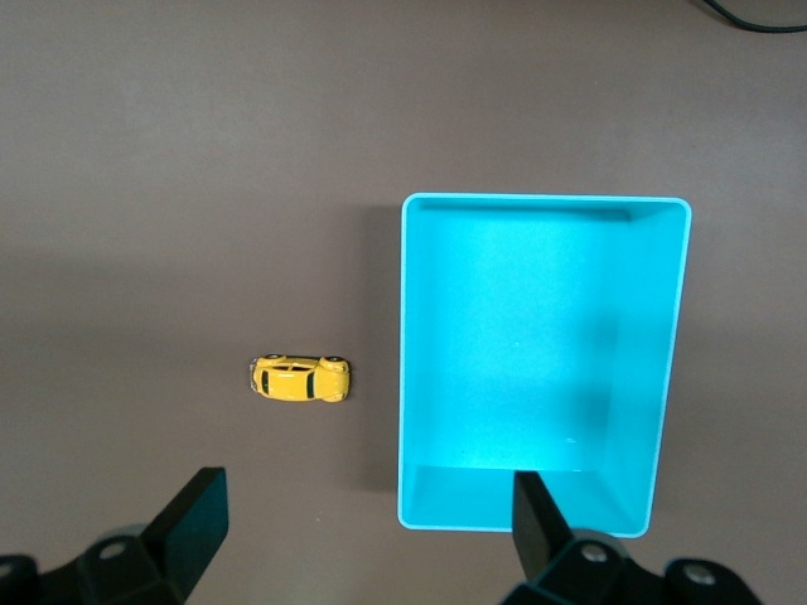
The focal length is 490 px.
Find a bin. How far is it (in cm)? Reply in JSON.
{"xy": [542, 340], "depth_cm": 53.2}
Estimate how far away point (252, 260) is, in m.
0.530
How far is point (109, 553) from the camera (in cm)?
10.4
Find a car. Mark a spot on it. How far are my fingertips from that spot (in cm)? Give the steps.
Where the fingertips would meet: at (374, 482), depth ≈ 16.4 cm
Car: at (300, 378), depth ≈ 52.0 cm
Forward = object depth − fingertip depth = 52.0 − 16.4 = 35.6 cm
Right of the fingertips ≈ -10.2 cm
Down from the fingertips ≈ 1.9 cm
Distance = √(forward² + right² + down²) = √(35.6² + (-10.2)² + 1.9²) = 37.1 cm
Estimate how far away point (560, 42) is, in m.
0.472
